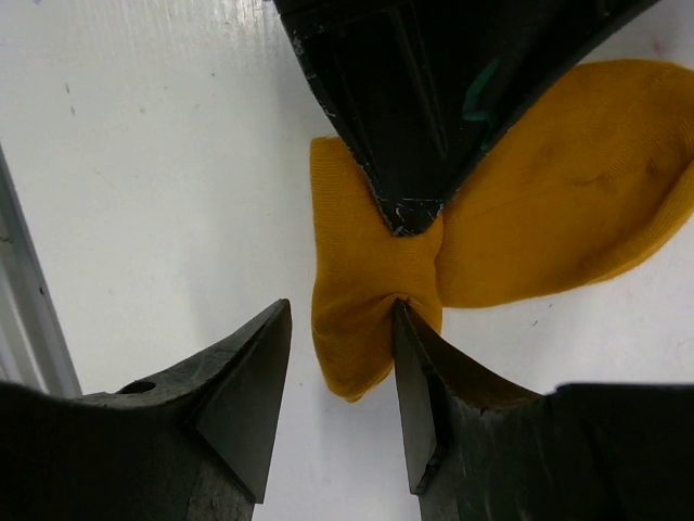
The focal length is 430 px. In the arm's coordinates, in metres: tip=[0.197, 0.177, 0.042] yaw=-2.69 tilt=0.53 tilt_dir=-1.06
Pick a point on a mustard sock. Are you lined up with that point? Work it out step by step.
Mustard sock: at (583, 189)
Going straight down, the gripper lands at: (340, 311)
Offset right in the picture ≈ 0.091 m
Offset up in the picture ≈ 0.038 m
Picture right, in the arm's axes = (cos(yaw), sin(yaw)) = (cos(-2.69), sin(-2.69)) = (-0.900, -0.436)
Picture up, in the arm's axes = (-sin(yaw), cos(yaw)) = (0.436, -0.900)
Move = offset right × picture right + offset up × picture up = 0.091 × (-0.900, -0.436) + 0.038 × (0.436, -0.900) = (-0.065, -0.074) m
Target = tip + move = (0.197, 0.177) + (-0.065, -0.074) = (0.132, 0.103) m
Length of the move = √((-0.065)² + (-0.074)²) = 0.098 m
Lined up (within 0.02 m)? 0.098 ≥ 0.02, so no
